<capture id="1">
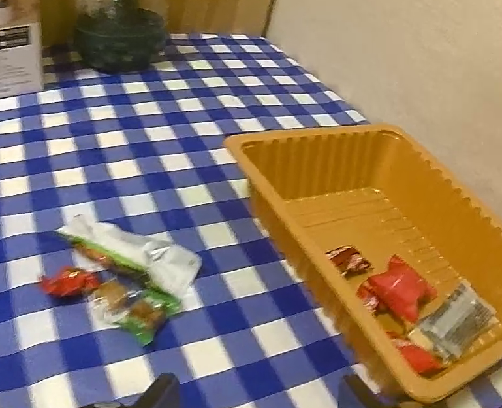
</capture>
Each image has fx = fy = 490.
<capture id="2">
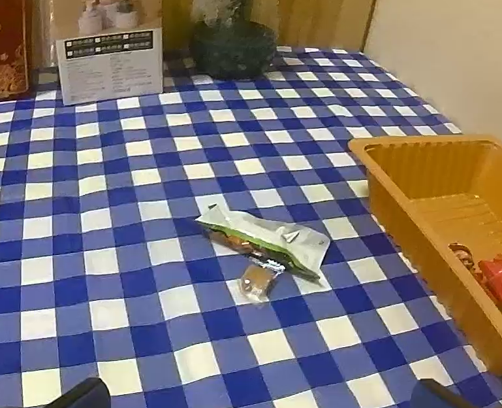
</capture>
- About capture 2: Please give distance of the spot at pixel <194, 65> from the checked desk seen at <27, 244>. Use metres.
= 0.414
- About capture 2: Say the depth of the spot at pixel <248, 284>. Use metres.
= 0.369
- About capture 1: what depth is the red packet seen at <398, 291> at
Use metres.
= 0.355
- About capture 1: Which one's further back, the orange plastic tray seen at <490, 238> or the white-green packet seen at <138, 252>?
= orange plastic tray
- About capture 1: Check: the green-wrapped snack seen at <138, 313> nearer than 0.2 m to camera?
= no
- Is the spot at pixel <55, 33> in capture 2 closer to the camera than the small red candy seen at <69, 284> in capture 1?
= no
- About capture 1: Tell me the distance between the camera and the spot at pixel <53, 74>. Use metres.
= 0.588
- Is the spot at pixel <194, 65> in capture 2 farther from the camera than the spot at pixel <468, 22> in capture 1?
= yes
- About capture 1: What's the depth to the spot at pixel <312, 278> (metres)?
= 0.361
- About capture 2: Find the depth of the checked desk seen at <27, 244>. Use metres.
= 0.388
